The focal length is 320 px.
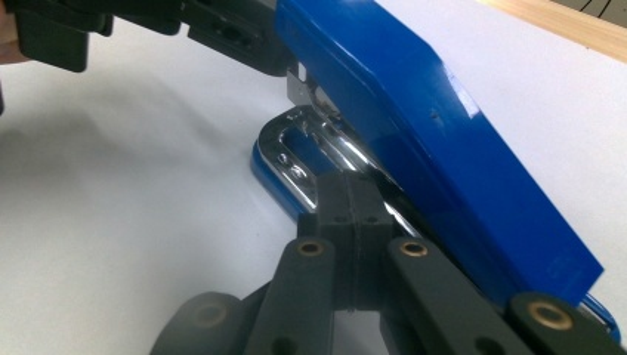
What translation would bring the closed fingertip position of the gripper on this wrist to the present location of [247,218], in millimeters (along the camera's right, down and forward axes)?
(-34, 9, 12)

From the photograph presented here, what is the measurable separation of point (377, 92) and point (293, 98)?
5.8cm

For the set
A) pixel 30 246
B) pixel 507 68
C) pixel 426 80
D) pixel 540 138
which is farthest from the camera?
pixel 507 68

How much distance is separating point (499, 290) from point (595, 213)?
0.289 feet

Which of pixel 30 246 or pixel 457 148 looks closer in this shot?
pixel 457 148

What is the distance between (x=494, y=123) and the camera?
156mm

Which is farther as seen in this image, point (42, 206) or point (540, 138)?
point (540, 138)

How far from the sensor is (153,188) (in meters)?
0.132

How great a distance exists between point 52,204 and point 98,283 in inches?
1.72

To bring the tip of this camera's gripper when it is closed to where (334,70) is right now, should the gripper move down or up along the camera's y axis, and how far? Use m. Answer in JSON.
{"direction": "up", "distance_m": 0.034}

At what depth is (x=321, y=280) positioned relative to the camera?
4.9 centimetres

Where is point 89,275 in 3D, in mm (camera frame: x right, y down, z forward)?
(-78, 34, 111)

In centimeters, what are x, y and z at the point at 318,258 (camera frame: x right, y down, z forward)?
(0.1, 1.4, 5.4)

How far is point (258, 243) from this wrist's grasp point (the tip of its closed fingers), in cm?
3.5

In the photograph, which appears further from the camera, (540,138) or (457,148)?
(540,138)

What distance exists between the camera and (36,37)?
3.58 inches

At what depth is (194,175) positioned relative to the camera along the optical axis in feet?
0.447

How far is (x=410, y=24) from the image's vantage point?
211 mm

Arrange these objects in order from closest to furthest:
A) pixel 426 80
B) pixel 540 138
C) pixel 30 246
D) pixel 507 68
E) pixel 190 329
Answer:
pixel 190 329 < pixel 426 80 < pixel 30 246 < pixel 540 138 < pixel 507 68

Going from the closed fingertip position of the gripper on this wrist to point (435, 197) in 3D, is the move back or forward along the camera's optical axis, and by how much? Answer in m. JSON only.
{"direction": "back", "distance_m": 0.034}

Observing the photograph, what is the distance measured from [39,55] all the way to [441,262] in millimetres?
125

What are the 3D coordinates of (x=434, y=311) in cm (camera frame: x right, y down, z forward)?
(1.6, 1.8, 4.3)

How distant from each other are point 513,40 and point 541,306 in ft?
0.689

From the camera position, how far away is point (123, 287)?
0.355 ft

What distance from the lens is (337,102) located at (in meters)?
0.084

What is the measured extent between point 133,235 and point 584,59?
0.254 meters

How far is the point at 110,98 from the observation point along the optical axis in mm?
166
